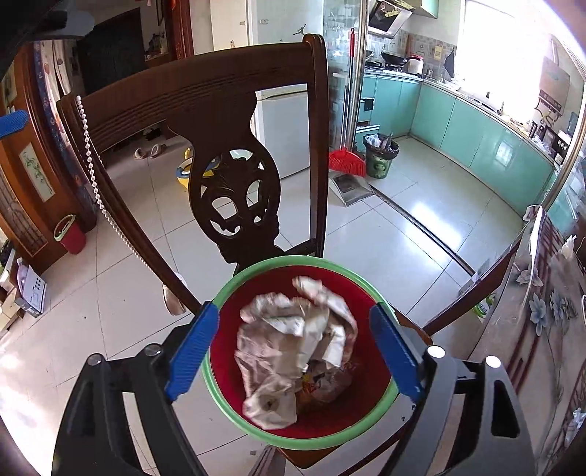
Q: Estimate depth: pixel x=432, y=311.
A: 94.1 centimetres
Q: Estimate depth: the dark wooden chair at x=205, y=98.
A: 24.3 centimetres
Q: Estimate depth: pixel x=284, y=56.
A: 26.1 centimetres
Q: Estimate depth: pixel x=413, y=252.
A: 116.7 centimetres
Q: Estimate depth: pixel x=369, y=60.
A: 157.1 centimetres
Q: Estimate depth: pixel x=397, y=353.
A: 7.6 centimetres
